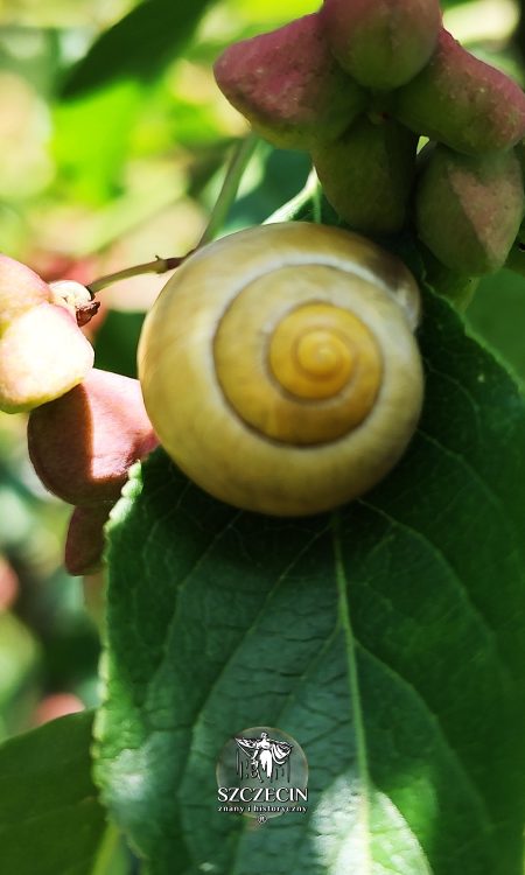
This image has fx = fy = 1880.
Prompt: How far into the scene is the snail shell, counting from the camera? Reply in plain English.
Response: From the lens, the snail shell is about 0.125 metres away.

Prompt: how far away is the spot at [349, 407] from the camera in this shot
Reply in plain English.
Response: The distance between the camera and the spot at [349, 407] comes out to 0.126 metres.

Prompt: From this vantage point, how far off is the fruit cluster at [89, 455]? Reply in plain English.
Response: In this image, the depth of the fruit cluster at [89, 455] is roughly 0.134 metres.

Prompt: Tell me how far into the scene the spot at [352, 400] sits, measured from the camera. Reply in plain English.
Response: From where the picture was taken, the spot at [352, 400] is about 0.126 metres away.

